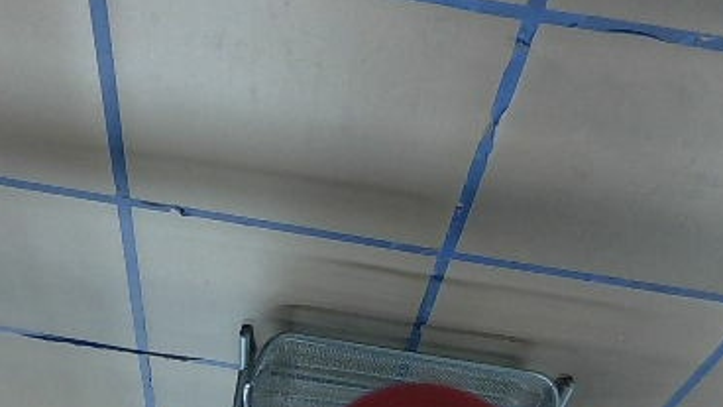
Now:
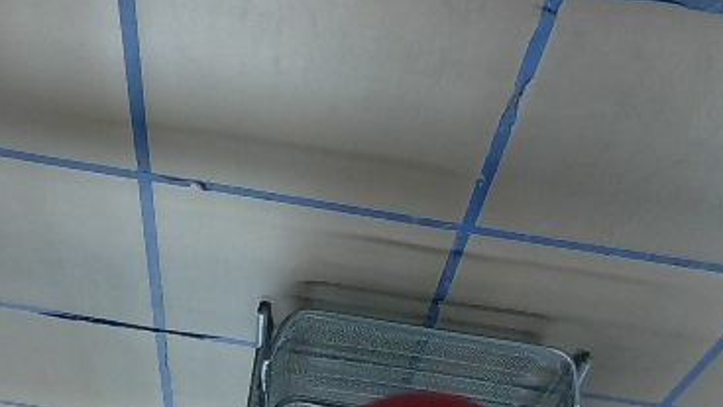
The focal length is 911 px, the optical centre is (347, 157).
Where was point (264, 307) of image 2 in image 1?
[246, 330]
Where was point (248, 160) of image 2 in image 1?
[226, 186]
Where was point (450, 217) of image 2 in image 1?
[430, 242]
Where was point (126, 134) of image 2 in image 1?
[105, 160]
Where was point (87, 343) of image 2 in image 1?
[70, 364]
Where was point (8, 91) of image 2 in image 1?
out of view
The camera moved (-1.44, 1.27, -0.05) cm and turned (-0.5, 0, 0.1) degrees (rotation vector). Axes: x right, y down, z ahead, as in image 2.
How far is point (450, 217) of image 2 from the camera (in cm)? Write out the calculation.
Match in image 1: (430, 242)
Lens distortion: small
Without the rotation = (430, 242) rotated by (0.5, 0, -0.1) degrees = (430, 234)
Parallax in x = 430 - 450 = -20 px
Pixels from centre = 430 - 347 = 83 px
Depth = (focal length * move right - pixels from centre * move ahead) / parallax = (911 * (-1.44) - 83 * (-0.05)) / (-20) = (-1311.84 - (-4.15)) / (-20) = -1307.69 / (-20) = 65.4 cm
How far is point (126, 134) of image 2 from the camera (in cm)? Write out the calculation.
Match in image 1: (105, 160)
Lens distortion: small
Without the rotation = (105, 160) rotated by (0.5, 0, -0.1) degrees = (105, 152)
Parallax in x = 105 - 126 = -21 px
Pixels from centre = 105 - 347 = -242 px
Depth = (focal length * move right - pixels from centre * move ahead) / parallax = (911 * (-1.44) - (-242) * (-0.05)) / (-21) = (-1311.84 - 12.1) / (-21) = -1323.94 / (-21) = 63.0 cm
